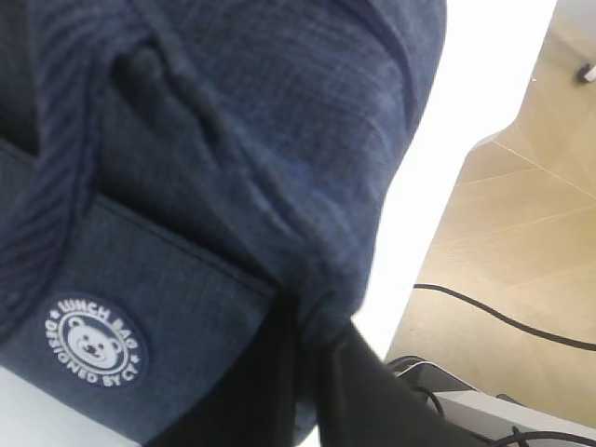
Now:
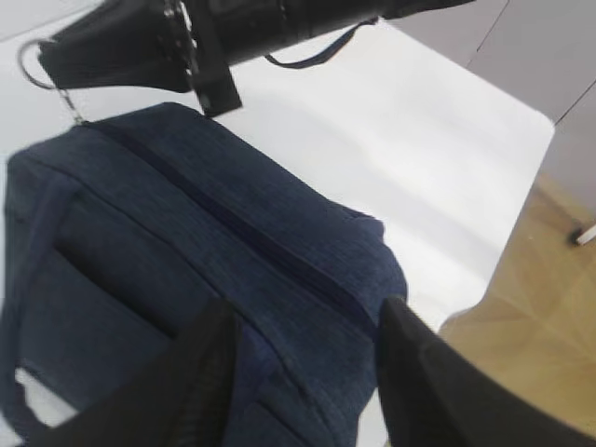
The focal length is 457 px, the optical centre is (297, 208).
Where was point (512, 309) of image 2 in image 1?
[516, 160]
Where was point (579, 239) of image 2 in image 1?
[587, 76]
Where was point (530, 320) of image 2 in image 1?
[535, 169]
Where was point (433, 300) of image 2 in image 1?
[453, 129]
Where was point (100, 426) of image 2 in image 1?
on the gripper
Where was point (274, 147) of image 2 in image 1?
out of view
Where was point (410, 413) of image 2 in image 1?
on the gripper
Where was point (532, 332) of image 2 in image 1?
[537, 181]
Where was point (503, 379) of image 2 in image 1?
[508, 232]
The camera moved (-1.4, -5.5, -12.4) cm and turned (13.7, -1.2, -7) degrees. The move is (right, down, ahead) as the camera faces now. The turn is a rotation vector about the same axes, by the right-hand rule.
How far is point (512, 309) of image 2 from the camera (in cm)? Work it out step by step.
In image 1: (516, 160)
Lens distortion: small
Corrected for the turn = (516, 160) rotated by (-13.7, 1.2, 7) degrees = (528, 298)
Disparity in x = 528 − 512 = 16 px
Pixels from centre = 528 − 297 = 231 px
Depth = (focal length × move right − pixels from centre × move ahead) ÷ disparity = (457 × (-1.4) − 231 × (-12.4)) ÷ 16 = (-639.8 − (-2864.4)) ÷ 16 = 2224.6 ÷ 16 = 139.0 cm
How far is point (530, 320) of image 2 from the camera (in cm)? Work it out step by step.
In image 1: (535, 169)
Lens distortion: small
Corrected for the turn = (535, 169) rotated by (-13.7, 1.2, 7) degrees = (548, 310)
Disparity in x = 548 − 530 = 18 px
Pixels from centre = 548 − 297 = 251 px
Depth = (focal length × move right − pixels from centre × move ahead) ÷ disparity = (457 × (-1.4) − 251 × (-12.4)) ÷ 18 = (-639.8 − (-3112.4)) ÷ 18 = 2472.6 ÷ 18 = 137.4 cm
